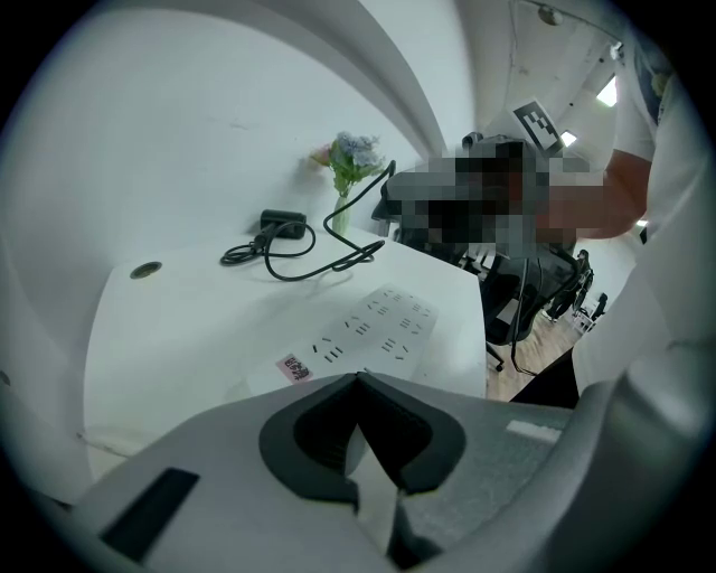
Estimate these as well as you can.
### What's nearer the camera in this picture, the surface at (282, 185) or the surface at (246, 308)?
surface at (246, 308)

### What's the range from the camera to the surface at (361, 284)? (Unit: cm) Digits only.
30.5

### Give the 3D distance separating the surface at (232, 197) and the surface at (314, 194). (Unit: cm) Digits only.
29.4

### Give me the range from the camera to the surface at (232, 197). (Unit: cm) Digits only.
35.0

